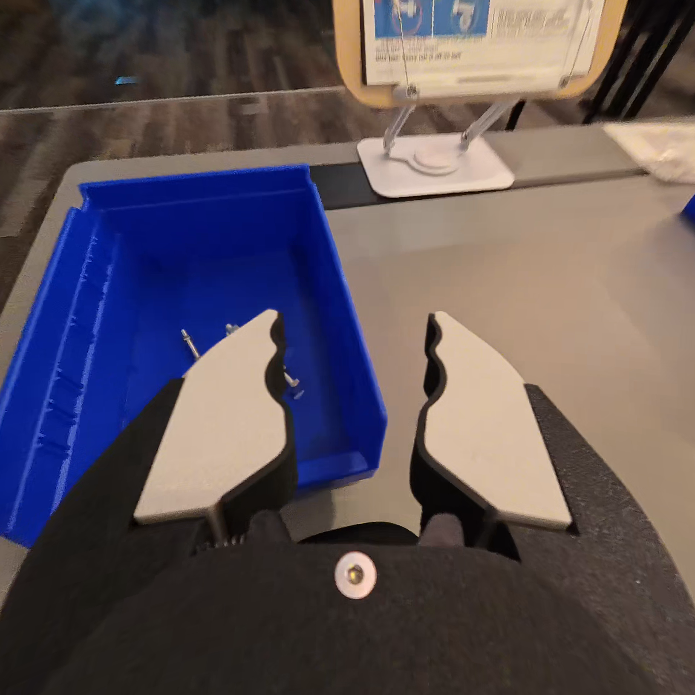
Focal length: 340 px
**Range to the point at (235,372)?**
about 9.4cm

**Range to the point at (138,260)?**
about 38.0cm

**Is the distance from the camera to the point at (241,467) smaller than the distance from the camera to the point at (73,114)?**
yep

